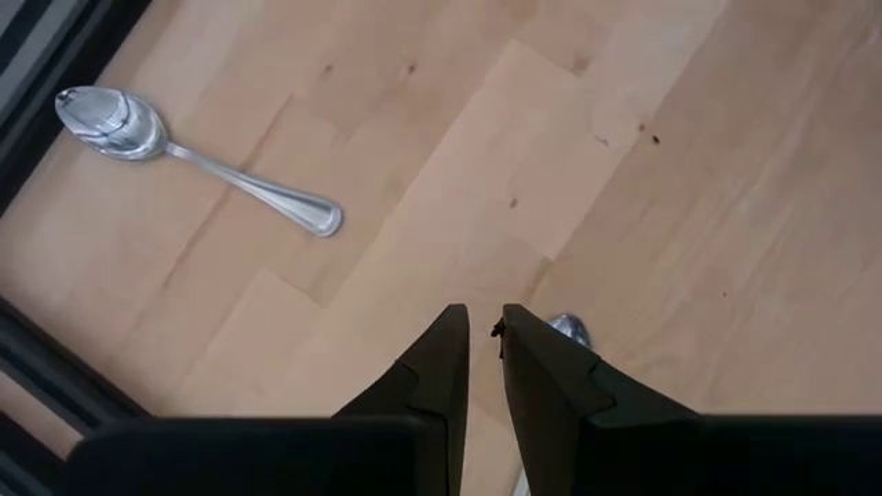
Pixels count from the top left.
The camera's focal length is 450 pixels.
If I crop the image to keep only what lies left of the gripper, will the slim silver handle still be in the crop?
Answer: Yes.
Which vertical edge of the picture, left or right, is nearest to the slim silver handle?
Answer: Left.
